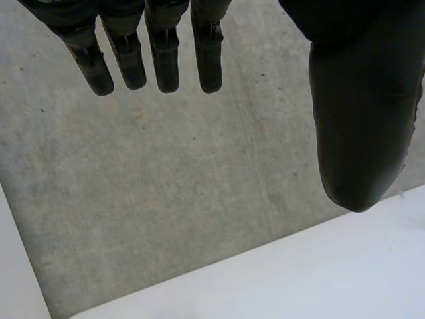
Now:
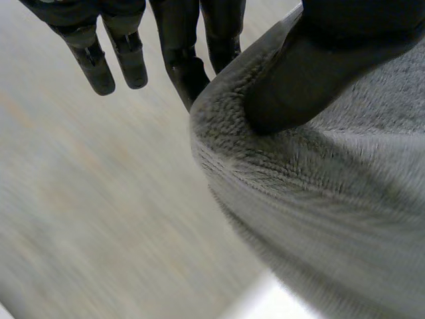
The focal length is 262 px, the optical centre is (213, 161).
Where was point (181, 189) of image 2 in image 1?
[173, 161]
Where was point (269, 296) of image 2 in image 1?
[205, 272]
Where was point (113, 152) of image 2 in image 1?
[131, 108]
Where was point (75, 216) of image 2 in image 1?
[81, 145]
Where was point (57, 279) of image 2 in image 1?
[48, 188]
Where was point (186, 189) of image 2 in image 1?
[177, 162]
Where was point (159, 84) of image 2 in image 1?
[192, 67]
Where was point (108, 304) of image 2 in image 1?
[79, 224]
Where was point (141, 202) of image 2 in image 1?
[137, 157]
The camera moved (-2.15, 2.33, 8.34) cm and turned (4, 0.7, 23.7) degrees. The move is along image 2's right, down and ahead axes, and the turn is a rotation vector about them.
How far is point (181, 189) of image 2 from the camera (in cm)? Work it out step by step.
In image 1: (173, 161)
Lens distortion: small
Corrected for the turn = (173, 161) rotated by (-4, -0.7, -23.7) degrees = (177, 196)
Parallax in y = 196 - 189 = 7 px, too small to triangulate
Depth ≈ 54.0 cm
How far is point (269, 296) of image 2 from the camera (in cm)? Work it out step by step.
In image 1: (205, 272)
Lens distortion: small
Corrected for the turn = (205, 272) rotated by (-4, -0.7, -23.7) degrees = (252, 288)
Parallax in x = 252 - 269 = -17 px
Pixels from centre = 252 - 213 = 39 px
Depth = (focal length * move right - pixels from centre * move ahead) / parallax = (262 * (-2.15) - 39 * 8.34) / (-17) = (-563.3 - 325.26) / (-17) = -888.56 / (-17) = 52.3 cm
